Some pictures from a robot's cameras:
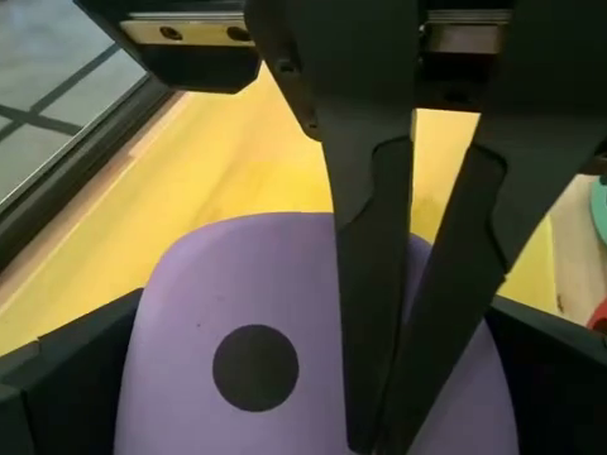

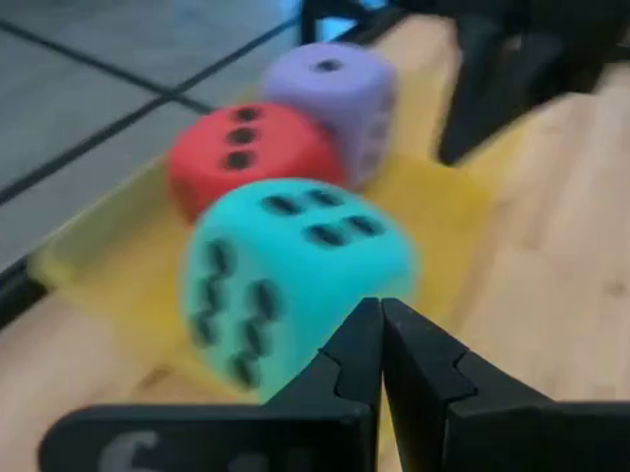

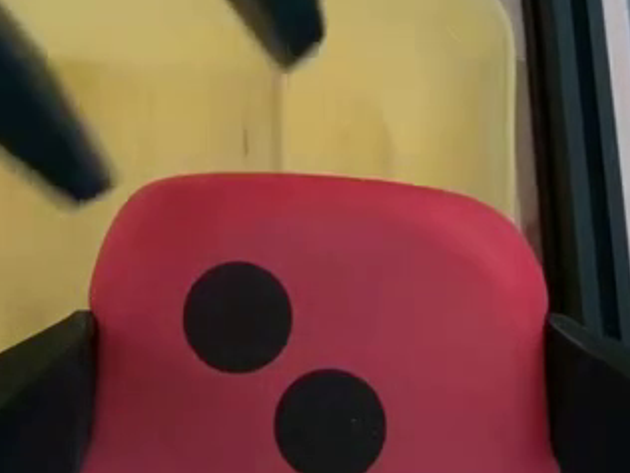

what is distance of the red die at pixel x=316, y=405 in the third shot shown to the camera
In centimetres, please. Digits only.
10.1
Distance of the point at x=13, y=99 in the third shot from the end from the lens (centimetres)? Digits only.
188.5
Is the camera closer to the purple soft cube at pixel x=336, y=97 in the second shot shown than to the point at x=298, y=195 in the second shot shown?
no
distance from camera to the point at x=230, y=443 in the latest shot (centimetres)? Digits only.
10.0
